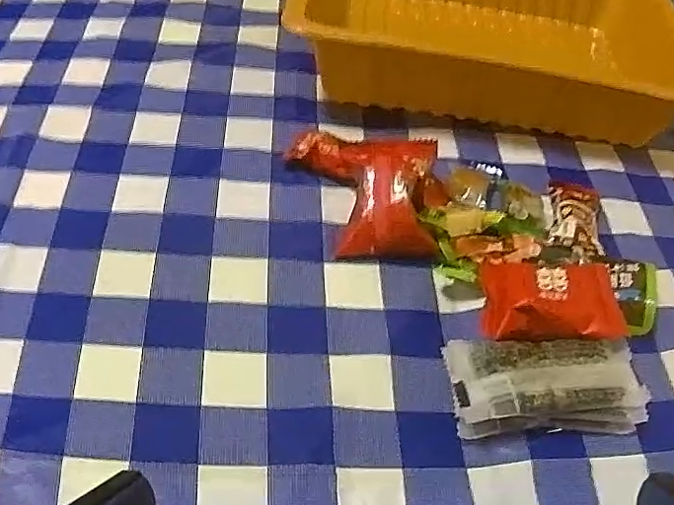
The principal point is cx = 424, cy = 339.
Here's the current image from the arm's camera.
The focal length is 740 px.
Prompt: What is the camera-relative position of the red snack packet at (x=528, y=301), in cm, with the axes x right, y up, z backward?
Response: (6.0, -0.1, -32.8)

